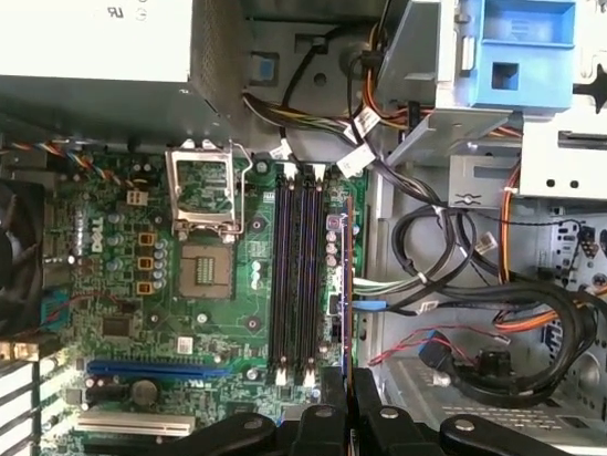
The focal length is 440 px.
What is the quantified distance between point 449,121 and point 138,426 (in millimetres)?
298

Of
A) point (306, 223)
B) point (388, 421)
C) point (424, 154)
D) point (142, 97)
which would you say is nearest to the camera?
point (388, 421)

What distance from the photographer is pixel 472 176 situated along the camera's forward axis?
0.933 feet

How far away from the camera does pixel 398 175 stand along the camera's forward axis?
307 mm

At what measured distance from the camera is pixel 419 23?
20.4cm

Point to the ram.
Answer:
(346, 297)

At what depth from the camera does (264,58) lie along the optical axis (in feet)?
1.12

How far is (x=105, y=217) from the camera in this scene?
336 mm

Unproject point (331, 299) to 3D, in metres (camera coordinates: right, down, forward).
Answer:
(0.020, 0.052, 0.318)

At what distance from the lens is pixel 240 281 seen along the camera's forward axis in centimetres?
33.3

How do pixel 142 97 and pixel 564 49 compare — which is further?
pixel 142 97

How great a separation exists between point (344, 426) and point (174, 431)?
0.847 ft

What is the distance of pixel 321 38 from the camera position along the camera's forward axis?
33.8 centimetres

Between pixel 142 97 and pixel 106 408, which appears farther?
pixel 106 408

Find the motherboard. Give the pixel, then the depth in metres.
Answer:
(129,297), 0.335 metres

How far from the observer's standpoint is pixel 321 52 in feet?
1.11

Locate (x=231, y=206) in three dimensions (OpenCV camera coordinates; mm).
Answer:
(-52, -16, 323)

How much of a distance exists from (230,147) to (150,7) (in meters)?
0.12

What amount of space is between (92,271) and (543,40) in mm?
323
